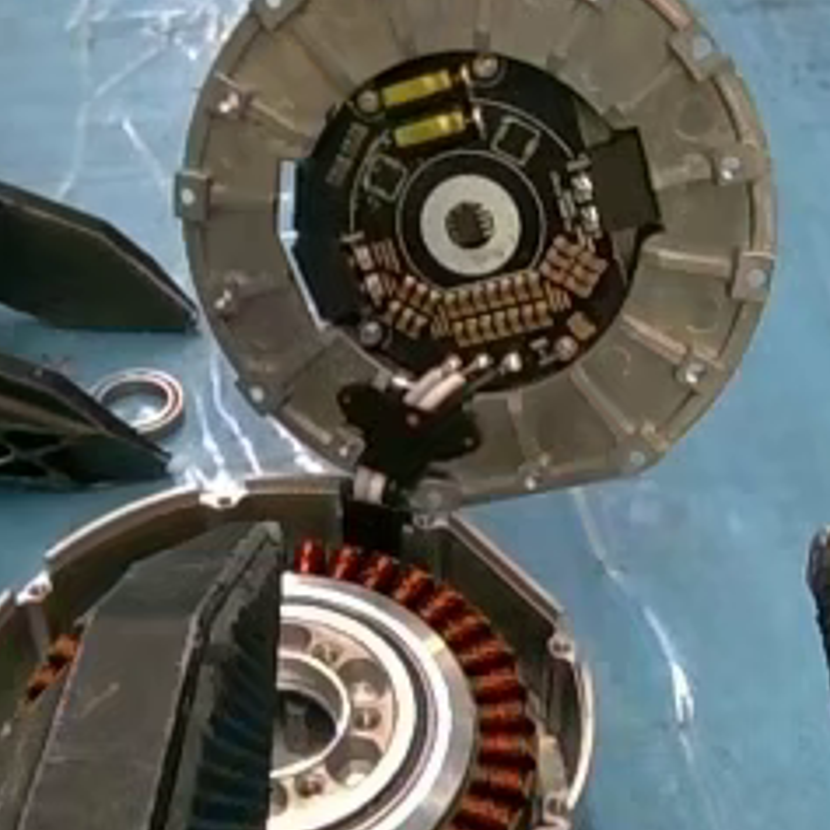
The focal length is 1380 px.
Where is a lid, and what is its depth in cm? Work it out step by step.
Position in the image: (481, 211)
Edge pixels: (195, 275), (761, 142)
Span in pixels = √((761 − 195)² + (275 − 142)²) = 581 px
Actual span ≈ 9.1 cm
Depth = focal length × actual span / span in pixels = 1380 × 9.1 / 581 = 21.6 cm
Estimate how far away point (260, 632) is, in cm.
9.1
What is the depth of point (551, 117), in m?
0.21
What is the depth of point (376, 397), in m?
0.23
